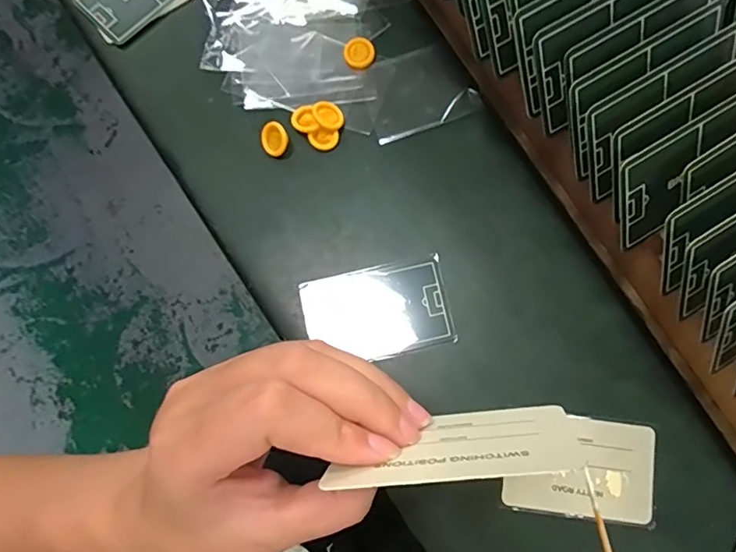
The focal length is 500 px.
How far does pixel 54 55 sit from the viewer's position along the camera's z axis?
135.9cm

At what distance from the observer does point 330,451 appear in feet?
0.53

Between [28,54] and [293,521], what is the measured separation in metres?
1.55

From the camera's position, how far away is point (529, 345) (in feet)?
0.97

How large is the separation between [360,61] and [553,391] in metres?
0.25

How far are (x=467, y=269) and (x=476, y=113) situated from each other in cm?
10.6

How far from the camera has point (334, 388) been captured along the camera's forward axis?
17.0 cm

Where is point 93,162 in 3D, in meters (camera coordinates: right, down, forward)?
(-0.618, -0.256, 1.277)

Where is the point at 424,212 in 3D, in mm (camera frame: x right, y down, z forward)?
(38, -40, 322)

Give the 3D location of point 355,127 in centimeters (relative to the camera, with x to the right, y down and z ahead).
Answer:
(-0.5, -9.8, 34.6)

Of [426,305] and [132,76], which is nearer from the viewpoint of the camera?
[426,305]

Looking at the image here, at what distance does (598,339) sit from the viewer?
28.9 centimetres

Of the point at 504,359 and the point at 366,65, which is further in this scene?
the point at 366,65

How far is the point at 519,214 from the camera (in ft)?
1.03

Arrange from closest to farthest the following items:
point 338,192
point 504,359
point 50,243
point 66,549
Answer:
point 66,549
point 504,359
point 338,192
point 50,243

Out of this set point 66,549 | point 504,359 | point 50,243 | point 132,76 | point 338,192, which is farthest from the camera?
point 50,243

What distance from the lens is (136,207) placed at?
1234 millimetres

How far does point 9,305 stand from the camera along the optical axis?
47.32 inches

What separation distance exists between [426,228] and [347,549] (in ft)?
0.87

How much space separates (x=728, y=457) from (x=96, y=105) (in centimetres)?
141.9

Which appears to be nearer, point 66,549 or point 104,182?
point 66,549

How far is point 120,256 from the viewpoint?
118.6 centimetres

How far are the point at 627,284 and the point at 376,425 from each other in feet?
0.60
